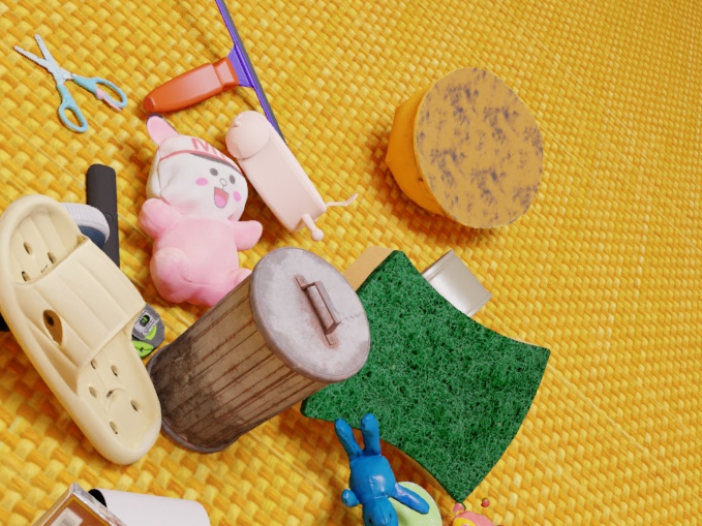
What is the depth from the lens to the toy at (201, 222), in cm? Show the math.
Opposite edges: (195, 136), (179, 304)
Real size across the line of sight ≈ 18.0 cm
Apparent size = √((195 - 179)² + (304 - 136)²) = 169 px
Focal length ≈ 950 px
Depth = focal length · real size / apparent size = 950 · 18.0 / 169 = 101.2 cm
